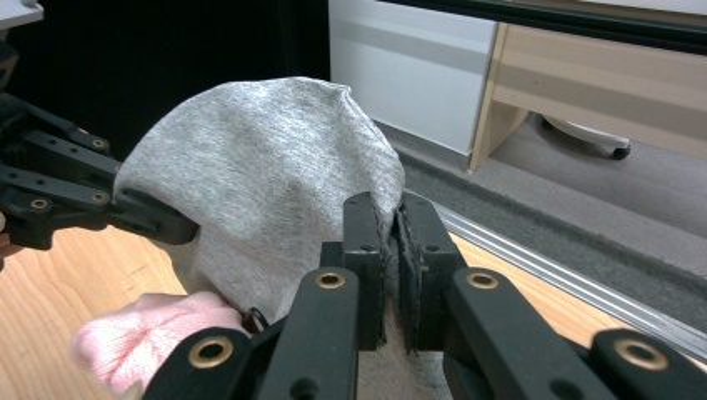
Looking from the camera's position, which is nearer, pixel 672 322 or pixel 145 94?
pixel 672 322

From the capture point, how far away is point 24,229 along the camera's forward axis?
6.45 inches

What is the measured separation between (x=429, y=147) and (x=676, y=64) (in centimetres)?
82.9

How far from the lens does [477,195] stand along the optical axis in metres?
1.40

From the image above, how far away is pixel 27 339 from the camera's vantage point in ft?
1.18

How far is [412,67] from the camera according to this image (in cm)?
144.2

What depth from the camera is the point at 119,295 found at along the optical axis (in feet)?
1.29

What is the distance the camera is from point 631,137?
42.57 inches

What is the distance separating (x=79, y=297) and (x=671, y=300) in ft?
4.48

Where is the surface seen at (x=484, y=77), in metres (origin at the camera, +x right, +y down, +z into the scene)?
(0.462, -0.429, 1.267)

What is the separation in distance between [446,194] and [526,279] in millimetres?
1037

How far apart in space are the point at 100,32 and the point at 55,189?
119.6cm

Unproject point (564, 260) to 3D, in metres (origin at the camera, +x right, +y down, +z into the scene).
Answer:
(0.669, 0.193, 1.139)

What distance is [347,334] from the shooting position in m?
0.06

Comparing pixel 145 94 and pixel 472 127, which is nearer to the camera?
pixel 145 94

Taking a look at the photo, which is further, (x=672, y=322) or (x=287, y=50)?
(x=287, y=50)

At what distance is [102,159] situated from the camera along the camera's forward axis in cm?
19.6

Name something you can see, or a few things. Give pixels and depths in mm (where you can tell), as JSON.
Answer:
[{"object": "pink hat", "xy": [145, 339], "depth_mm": 141}, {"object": "grey hat", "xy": [267, 192]}]
